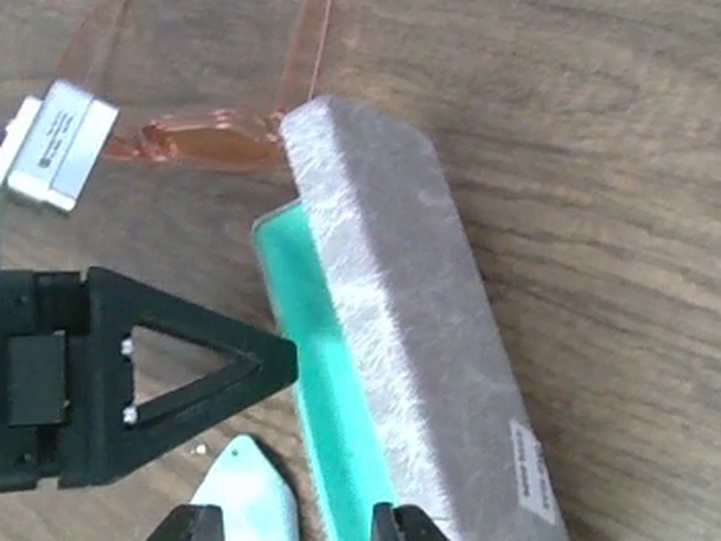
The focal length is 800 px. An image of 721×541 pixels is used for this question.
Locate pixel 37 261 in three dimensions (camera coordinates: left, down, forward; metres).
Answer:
(0.169, -0.005, 0.404)

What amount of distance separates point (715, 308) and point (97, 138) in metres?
0.203

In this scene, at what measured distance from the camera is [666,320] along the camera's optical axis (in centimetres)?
25.8

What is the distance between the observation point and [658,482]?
0.830 ft

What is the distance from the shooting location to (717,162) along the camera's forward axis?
0.257 m

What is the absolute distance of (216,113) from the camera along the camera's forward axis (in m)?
0.355

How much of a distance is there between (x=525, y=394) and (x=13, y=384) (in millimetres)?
164

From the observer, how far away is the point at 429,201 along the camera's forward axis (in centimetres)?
25.9

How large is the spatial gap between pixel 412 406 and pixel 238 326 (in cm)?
8.6

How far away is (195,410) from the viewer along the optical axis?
0.844ft

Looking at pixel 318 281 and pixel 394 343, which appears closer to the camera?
pixel 394 343

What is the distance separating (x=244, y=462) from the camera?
1.058 feet

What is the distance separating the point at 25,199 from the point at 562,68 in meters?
0.188

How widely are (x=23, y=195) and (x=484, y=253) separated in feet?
0.521

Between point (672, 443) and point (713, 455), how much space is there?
0.011 meters

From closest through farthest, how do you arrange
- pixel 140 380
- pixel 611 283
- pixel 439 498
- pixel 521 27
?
1. pixel 439 498
2. pixel 611 283
3. pixel 521 27
4. pixel 140 380

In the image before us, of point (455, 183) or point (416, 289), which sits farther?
point (455, 183)

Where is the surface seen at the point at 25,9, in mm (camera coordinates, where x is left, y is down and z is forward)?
(190, -148, 435)

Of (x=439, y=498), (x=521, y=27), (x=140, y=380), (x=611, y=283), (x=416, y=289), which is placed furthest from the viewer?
(x=140, y=380)

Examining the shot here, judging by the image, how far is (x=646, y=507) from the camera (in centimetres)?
25.4

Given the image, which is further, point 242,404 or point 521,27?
point 521,27

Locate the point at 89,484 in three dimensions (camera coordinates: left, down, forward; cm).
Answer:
(8.2, 6.5, 23.4)

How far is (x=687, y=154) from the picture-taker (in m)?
0.261
